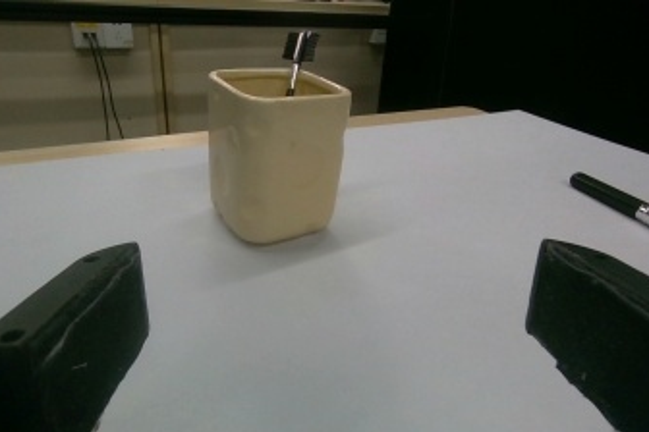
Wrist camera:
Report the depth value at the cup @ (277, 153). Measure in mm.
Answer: 267
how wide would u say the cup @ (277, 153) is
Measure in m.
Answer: 0.096
